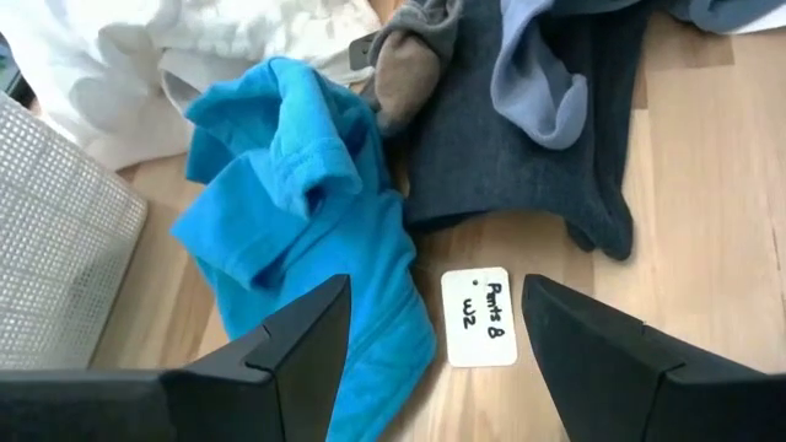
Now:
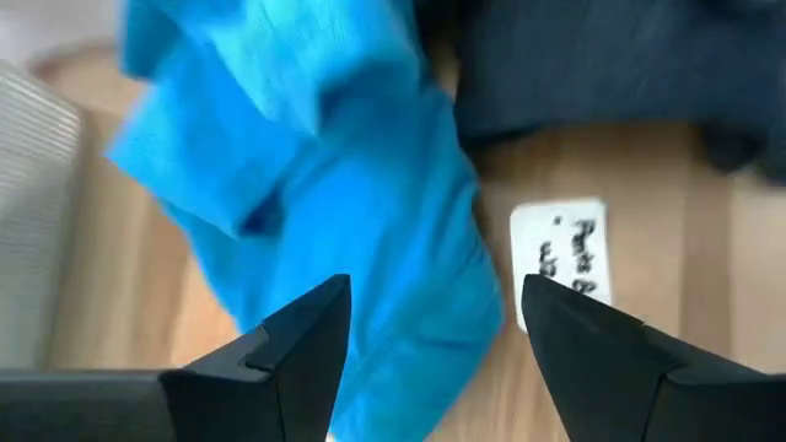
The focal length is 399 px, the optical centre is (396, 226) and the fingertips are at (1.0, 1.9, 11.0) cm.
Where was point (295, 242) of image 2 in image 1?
[289, 294]
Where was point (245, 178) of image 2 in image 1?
[260, 248]
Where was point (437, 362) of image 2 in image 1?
[384, 378]
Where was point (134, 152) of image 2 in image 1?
[187, 229]
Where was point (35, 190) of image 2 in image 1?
[106, 258]
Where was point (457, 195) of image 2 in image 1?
[397, 261]
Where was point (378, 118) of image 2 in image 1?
[351, 210]
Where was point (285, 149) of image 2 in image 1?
[288, 229]
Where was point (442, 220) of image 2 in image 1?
[386, 276]
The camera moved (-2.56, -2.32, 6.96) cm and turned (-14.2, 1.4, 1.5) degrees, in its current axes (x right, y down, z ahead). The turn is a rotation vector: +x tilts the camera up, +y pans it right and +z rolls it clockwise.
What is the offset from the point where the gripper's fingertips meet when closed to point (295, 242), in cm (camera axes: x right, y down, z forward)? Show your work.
Match in image 1: (289, 294)
Lens distortion: small
Without the rotation = (289, 294) rotated by (14.2, -1.4, -1.5) degrees = (280, 197)
Parallax in y = 197 − 242 = -45 px
Pixels from centre = 197 − 226 = -29 px
Depth = (focal length × move down − pixels from centre × move ahead) ÷ parallax = (399 × (-2.32) − (-29) × 6.96) ÷ (-45) = (-925.68 − (-201.84)) ÷ (-45) = -723.84 ÷ (-45) = 16.1 cm
Right of the camera = (x − centre x) × depth ÷ focal length = (295 − 396) × 16.1 ÷ 399 = -4.1 cm
Down from the camera = (y − centre y) × depth ÷ focal length = (242 − 226) × 16.1 ÷ 399 = 0.6 cm
From the fingertips = (right, down, depth) − fingertips = (-4.1, 0.6, 16.1) − (1.0, 1.9, 11.0) = (-5.1, -1.3, 5.1) cm
Would the fingertips close on that exact spot? no
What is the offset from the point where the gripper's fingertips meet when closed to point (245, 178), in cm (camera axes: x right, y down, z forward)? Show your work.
Match in image 1: (260, 248)
Lens distortion: small
Without the rotation = (260, 248) rotated by (14.2, -1.4, -1.5) degrees = (246, 152)
Parallax in y = 152 − 178 = -26 px
Pixels from centre = 152 − 226 = -74 px
Depth = (focal length × move down − pixels from centre × move ahead) ÷ parallax = (399 × (-2.32) − (-74) × 6.96) ÷ (-26) = (-925.68 − (-515.04)) ÷ (-26) = -410.64 ÷ (-26) = 15.8 cm
Right of the camera = (x − centre x) × depth ÷ focal length = (245 − 396) × 15.8 ÷ 399 = -6.0 cm
Down from the camera = (y − centre y) × depth ÷ focal length = (178 − 226) × 15.8 ÷ 399 = -1.9 cm
From the fingertips = (right, down, depth) − fingertips = (-6.0, -1.9, 15.8) − (1.0, 1.9, 11.0) = (-7.0, -3.8, 4.8) cm
Would the fingertips close on that exact spot? no
